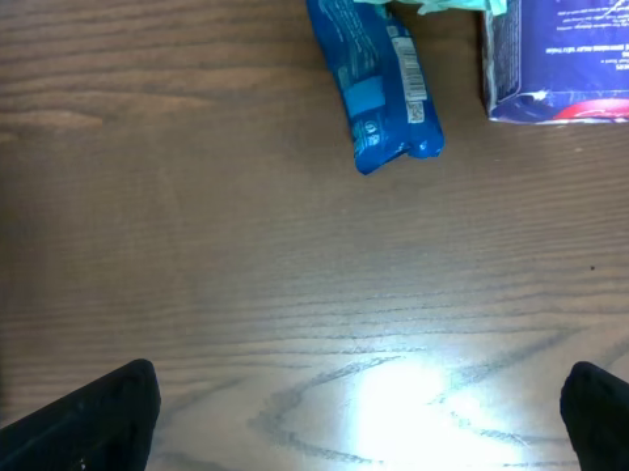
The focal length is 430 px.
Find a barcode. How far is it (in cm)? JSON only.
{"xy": [404, 47], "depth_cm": 23.4}
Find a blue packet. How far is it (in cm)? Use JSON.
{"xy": [363, 38], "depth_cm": 23.5}
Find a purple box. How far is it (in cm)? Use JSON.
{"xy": [596, 60], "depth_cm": 20.9}
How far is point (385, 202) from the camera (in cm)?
27.2
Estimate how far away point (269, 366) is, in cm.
28.2
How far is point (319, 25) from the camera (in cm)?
24.4
